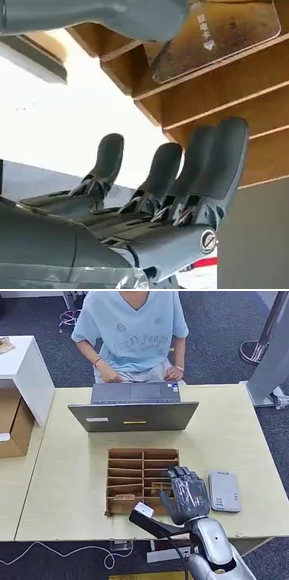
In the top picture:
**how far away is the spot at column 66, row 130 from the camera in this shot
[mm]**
431mm

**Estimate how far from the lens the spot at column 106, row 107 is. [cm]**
38.4cm

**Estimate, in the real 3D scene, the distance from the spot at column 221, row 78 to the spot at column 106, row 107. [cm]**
22.2cm

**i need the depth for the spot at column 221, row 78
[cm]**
17.6cm

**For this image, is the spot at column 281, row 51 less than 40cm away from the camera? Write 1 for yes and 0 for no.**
1

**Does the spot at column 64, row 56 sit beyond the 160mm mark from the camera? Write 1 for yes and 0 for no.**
1

